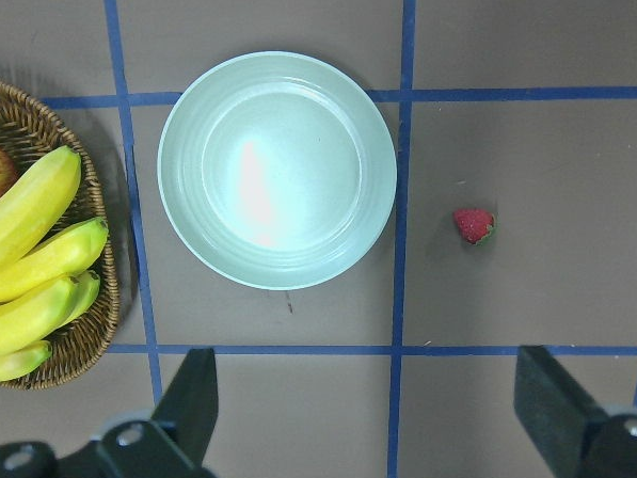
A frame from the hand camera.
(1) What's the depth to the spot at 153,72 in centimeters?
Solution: 41.9 centimeters.
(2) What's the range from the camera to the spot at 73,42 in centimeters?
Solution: 41.6 centimeters.
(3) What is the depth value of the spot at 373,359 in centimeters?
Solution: 48.6 centimeters.
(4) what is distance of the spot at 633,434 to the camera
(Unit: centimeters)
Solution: 9.4 centimeters.
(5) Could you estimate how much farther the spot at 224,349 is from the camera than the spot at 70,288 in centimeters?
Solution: 8.9 centimeters.
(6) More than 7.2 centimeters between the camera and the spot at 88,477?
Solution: Yes.
